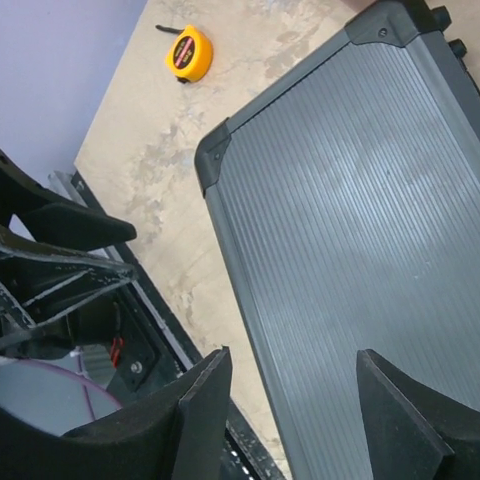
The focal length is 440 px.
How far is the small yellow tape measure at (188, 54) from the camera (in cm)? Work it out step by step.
True size: about 6.3 cm
Endpoints: (182, 30), (195, 80)
Size in the image = sqrt((195 - 182)^2 + (80 - 30)^2) = 52 px
Distance from the camera = focal length * true size / size in the image = 440 * 6.3 / 52 = 53.3 cm
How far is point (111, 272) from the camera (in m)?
0.327
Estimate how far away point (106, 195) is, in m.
0.626
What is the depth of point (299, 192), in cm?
30.6
